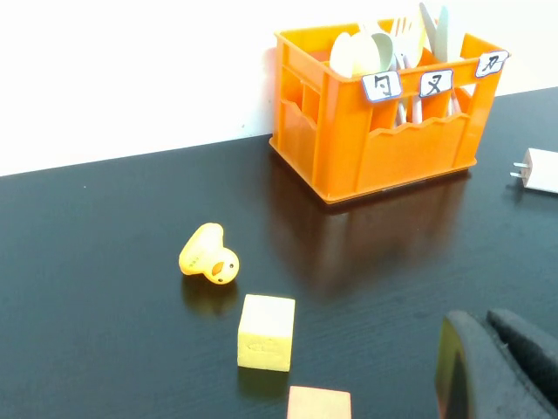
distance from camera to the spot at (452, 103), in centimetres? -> 57.2 cm
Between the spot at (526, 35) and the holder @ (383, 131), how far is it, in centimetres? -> 40.4 cm
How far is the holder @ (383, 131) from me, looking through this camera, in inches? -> 20.9 in
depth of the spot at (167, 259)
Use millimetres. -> 475 mm
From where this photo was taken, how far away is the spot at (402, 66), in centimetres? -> 53.1 cm
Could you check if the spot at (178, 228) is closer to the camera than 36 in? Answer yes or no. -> yes
